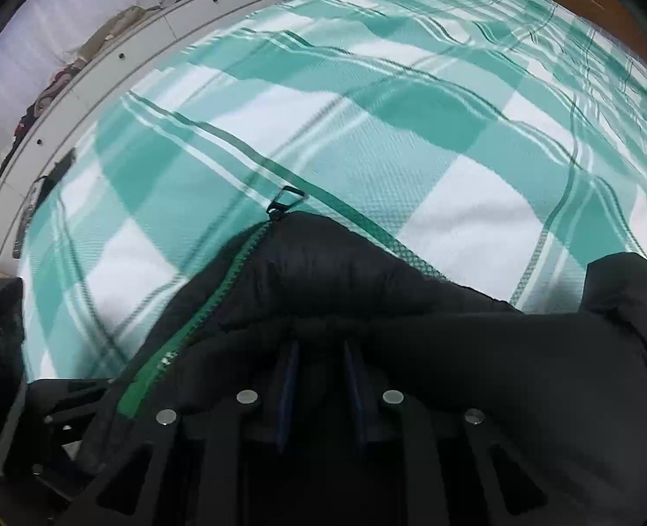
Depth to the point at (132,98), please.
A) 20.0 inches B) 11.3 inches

B

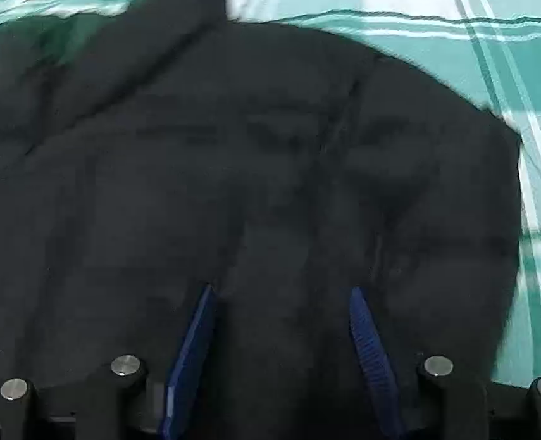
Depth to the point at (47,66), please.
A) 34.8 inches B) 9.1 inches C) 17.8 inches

B

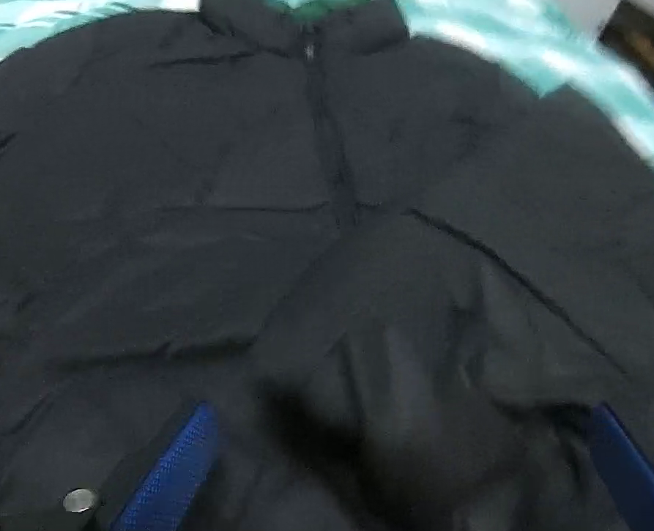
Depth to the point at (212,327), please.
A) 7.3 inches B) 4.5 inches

A

